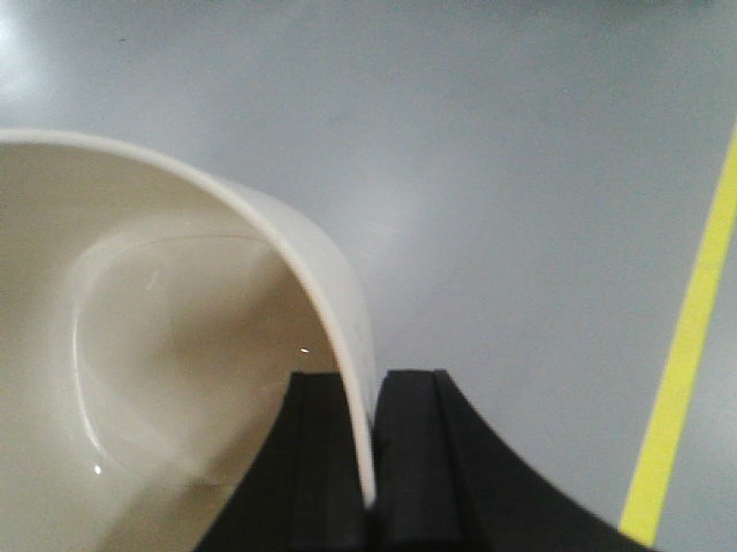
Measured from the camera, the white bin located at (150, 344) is 7 inches away.
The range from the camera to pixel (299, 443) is 4 inches.
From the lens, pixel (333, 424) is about 4 inches away.
